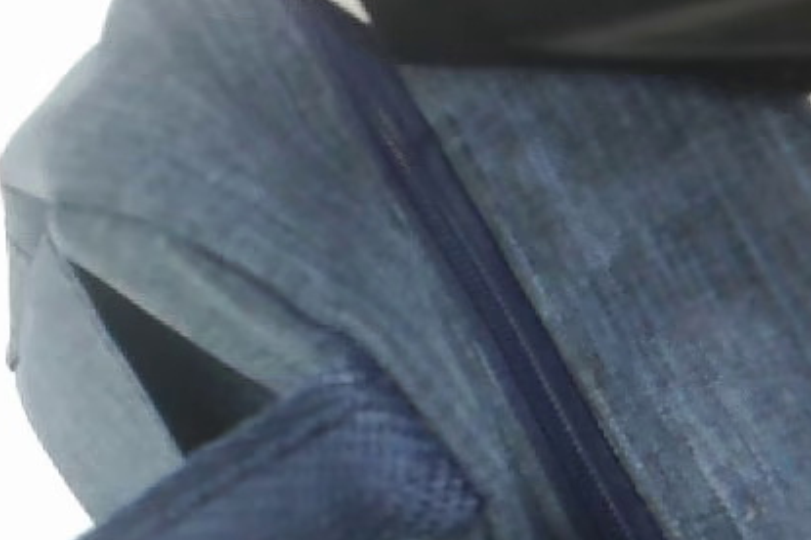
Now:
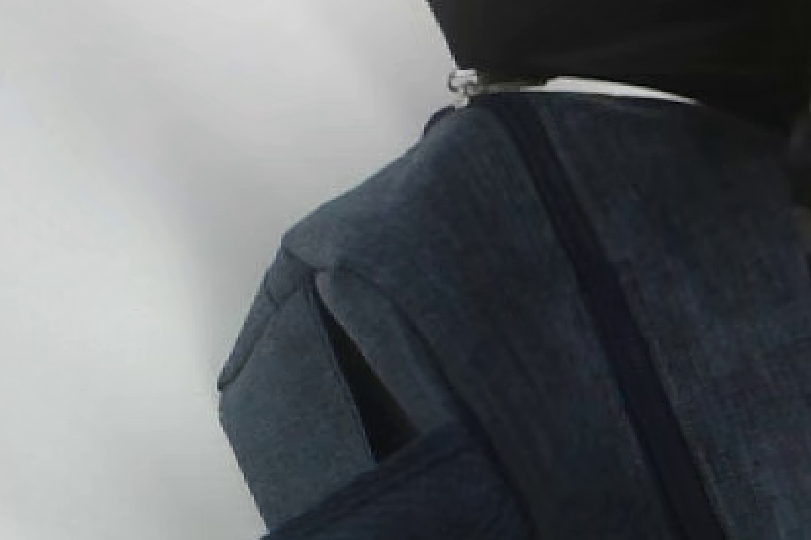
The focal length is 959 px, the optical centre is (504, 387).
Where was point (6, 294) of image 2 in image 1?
out of view
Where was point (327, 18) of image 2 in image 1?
out of view
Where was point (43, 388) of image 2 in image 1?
out of view
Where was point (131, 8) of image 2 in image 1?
out of view
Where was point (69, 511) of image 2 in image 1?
out of view
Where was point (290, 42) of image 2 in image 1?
out of view
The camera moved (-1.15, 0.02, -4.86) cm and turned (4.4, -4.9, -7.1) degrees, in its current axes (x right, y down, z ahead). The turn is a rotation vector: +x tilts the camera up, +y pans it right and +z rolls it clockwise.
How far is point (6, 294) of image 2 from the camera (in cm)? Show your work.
In image 1: out of view, so can't triangulate
Depth ≈ 30.4 cm
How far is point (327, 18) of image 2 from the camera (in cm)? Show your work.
In image 1: out of view, so can't triangulate
Depth ≈ 33.1 cm
